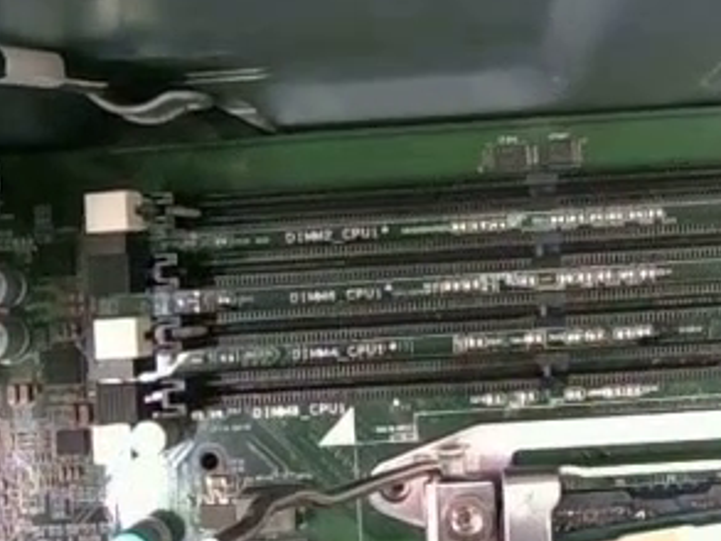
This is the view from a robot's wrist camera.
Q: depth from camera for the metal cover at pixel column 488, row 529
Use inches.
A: Roughly 6.4 in.
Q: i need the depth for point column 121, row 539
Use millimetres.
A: Roughly 168 mm.
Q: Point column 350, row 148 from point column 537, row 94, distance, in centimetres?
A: Roughly 3.4 cm.
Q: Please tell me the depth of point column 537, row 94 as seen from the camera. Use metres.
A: Roughly 0.162 m.
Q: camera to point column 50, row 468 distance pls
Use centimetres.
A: Roughly 17.7 cm.
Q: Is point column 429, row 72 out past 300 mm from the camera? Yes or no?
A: No.
